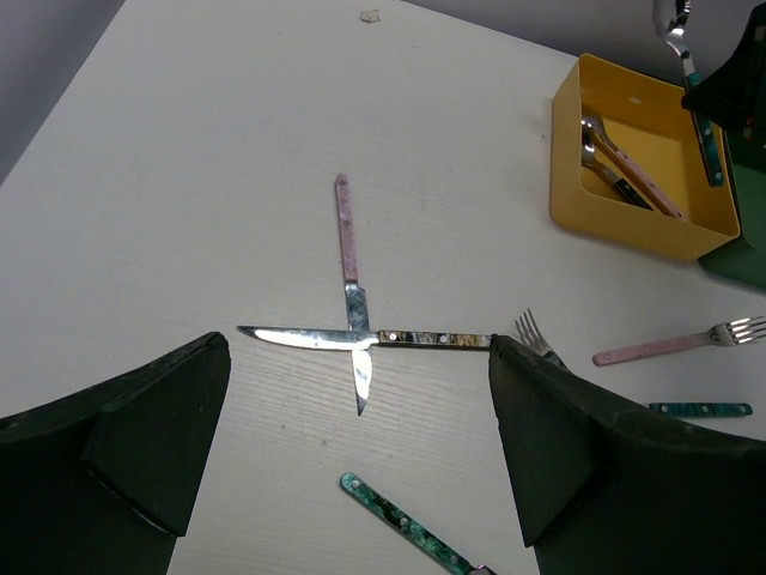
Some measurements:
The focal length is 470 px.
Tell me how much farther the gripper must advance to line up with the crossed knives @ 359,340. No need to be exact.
Roughly 14 centimeters.

